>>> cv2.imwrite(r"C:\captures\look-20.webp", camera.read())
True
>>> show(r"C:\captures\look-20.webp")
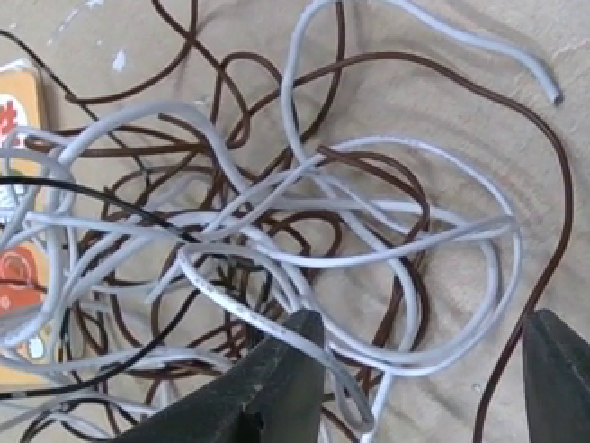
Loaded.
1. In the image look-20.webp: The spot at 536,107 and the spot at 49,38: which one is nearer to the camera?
That's the spot at 536,107.
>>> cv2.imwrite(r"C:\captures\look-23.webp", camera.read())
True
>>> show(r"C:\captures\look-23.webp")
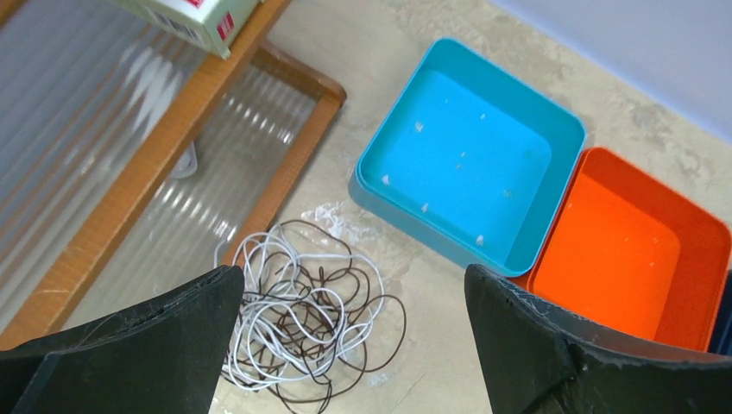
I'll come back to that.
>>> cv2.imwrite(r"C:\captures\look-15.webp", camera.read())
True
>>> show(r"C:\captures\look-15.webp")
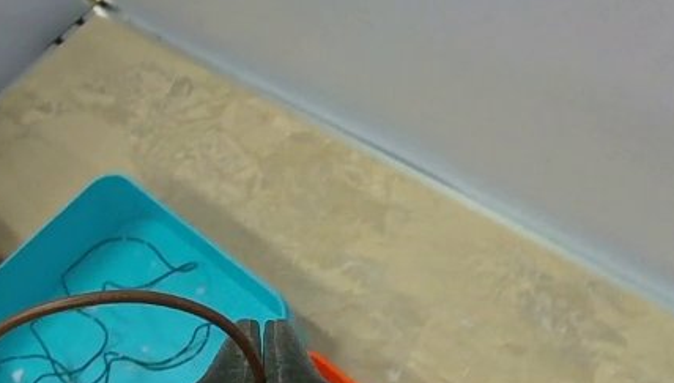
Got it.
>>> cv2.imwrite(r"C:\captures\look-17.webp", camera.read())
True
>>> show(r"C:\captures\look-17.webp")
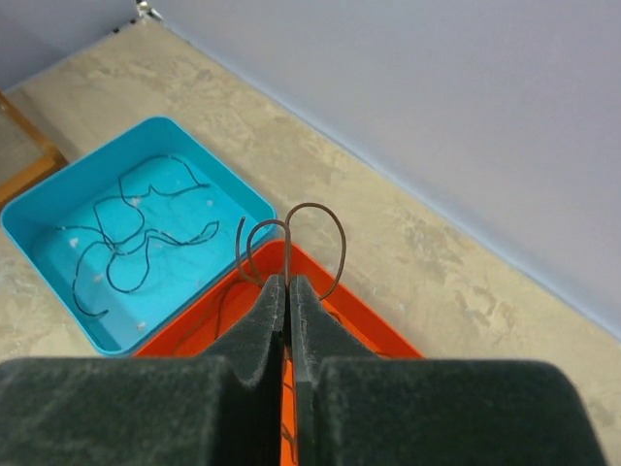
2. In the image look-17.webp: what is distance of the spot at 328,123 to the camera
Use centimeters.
About 49 centimeters from the camera.
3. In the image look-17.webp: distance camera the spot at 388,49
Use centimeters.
Close to 37 centimeters.
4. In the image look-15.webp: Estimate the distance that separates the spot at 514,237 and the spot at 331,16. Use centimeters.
I'd say 18 centimeters.
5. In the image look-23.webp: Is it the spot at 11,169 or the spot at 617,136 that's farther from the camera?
Farther: the spot at 617,136
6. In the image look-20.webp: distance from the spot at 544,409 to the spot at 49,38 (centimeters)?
Estimated: 22 centimeters.
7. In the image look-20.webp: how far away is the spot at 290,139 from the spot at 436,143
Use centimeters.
Around 4 centimeters.
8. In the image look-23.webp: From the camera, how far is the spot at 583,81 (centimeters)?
Roughly 46 centimeters from the viewpoint.
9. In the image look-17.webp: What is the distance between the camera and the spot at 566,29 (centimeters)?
27 centimeters from the camera.
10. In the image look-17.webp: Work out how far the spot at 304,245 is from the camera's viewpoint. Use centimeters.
Approximately 42 centimeters.
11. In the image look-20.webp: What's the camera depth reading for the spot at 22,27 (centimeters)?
Roughly 29 centimeters.
